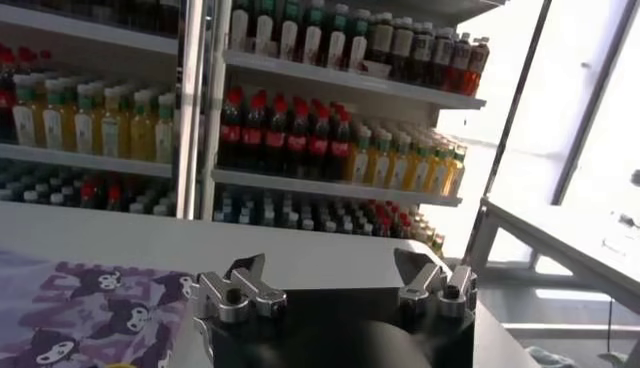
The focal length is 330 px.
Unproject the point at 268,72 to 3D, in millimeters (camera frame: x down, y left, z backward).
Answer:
(-449, 215, -1285)

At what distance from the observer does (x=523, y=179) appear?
1.977 m

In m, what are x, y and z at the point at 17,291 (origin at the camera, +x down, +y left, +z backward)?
(0.100, 0.296, -0.319)

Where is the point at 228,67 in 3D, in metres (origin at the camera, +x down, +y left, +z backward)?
(-0.454, 0.359, -1.245)

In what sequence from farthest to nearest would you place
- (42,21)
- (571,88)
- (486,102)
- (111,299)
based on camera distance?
(571,88)
(486,102)
(42,21)
(111,299)

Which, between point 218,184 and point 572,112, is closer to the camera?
point 218,184

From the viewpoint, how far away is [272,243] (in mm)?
508

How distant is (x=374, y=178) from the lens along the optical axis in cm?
114.1

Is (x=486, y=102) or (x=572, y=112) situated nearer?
(x=486, y=102)

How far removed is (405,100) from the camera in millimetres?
1450

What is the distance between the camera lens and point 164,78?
1.260 metres

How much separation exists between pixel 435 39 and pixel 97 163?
1.110m

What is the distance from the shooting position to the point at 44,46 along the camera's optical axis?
3.795 ft

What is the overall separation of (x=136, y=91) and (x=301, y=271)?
2.998 feet

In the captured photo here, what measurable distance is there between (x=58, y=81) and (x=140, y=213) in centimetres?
43.3

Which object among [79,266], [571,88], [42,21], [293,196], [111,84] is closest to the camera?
[79,266]

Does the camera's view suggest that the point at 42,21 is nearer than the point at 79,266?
No

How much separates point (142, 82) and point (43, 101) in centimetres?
30.9

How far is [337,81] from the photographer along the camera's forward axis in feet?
3.389

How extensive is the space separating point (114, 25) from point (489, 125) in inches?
64.03

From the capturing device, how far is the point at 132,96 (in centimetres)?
101.2

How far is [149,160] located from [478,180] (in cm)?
155.3

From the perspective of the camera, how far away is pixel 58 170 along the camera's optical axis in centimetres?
118.0
